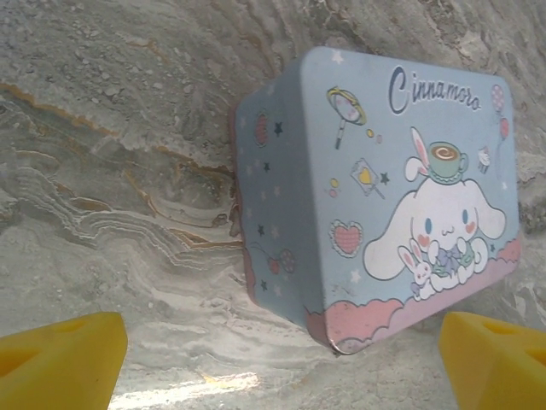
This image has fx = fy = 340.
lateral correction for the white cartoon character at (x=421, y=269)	right
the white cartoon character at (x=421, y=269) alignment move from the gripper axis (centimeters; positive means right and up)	[7.1, -2.9]
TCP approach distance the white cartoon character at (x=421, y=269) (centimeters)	6.9
